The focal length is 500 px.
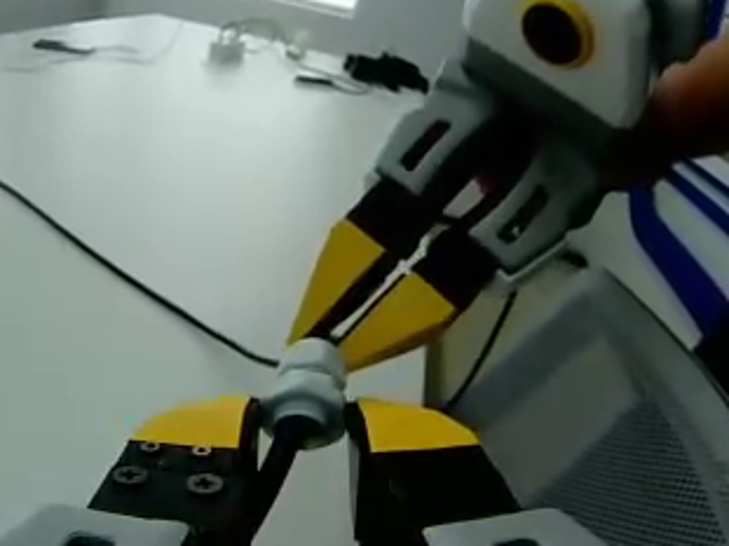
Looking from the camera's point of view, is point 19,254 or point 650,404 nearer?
point 650,404

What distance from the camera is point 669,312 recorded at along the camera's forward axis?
67.28 inches

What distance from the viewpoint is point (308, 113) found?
3.381 ft

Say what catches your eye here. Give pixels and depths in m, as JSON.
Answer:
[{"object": "gland", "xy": [305, 390], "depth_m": 0.116}]

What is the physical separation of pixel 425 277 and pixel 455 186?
0.044m

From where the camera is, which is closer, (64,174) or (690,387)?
(690,387)

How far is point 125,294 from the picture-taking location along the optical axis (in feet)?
1.301

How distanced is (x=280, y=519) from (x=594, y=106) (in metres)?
0.274

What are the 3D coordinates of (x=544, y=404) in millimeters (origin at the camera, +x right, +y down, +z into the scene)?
(129, 97, 332)

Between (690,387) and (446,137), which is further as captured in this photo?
(690,387)

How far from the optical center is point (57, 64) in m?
0.878

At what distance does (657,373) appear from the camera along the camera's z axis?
264 millimetres

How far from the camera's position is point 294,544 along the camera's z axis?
0.265 m

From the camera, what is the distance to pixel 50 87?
752 millimetres

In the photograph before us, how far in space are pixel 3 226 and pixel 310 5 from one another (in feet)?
6.974

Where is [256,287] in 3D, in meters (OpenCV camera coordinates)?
(-0.102, 0.015, 0.468)

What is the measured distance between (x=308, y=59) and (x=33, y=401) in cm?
157.2

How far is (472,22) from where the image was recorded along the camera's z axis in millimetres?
169
